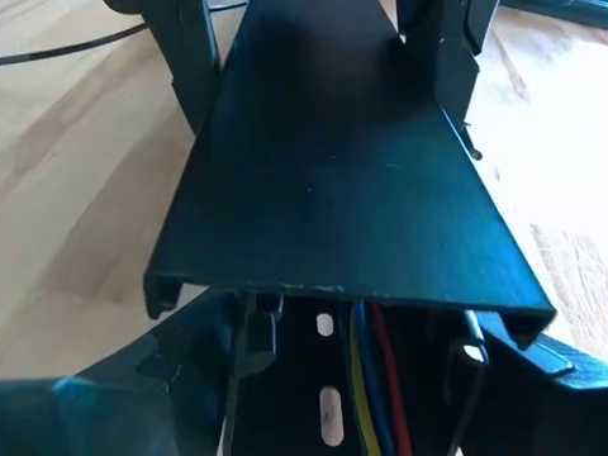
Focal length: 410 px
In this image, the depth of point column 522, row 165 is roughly 220 mm.
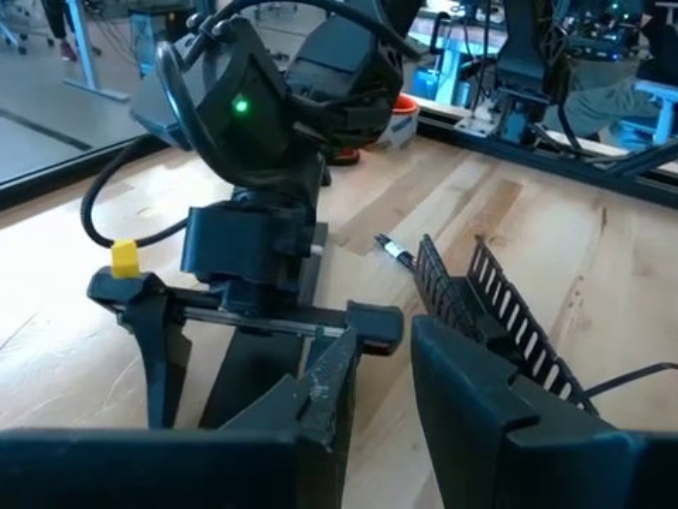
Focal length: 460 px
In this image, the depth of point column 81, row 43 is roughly 3077 mm.
